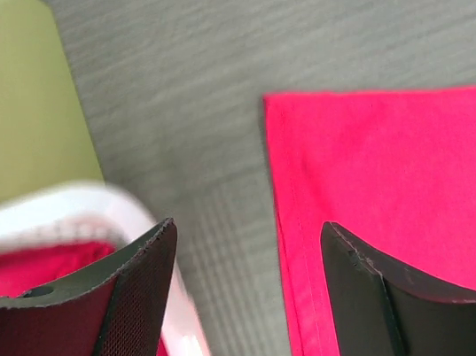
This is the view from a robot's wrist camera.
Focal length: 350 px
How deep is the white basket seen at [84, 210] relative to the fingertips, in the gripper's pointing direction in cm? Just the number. 0.7
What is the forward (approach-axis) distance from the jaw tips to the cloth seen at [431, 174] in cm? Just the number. 7.2
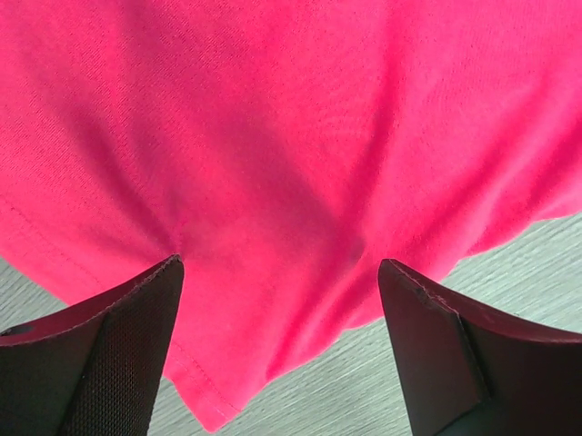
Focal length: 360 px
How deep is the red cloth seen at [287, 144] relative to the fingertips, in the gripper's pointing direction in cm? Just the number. 3.1
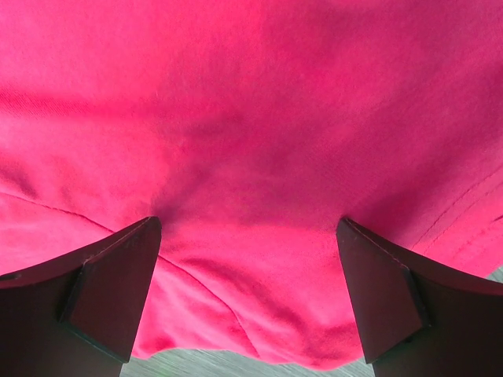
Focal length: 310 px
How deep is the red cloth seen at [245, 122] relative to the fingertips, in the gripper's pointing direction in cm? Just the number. 1.3
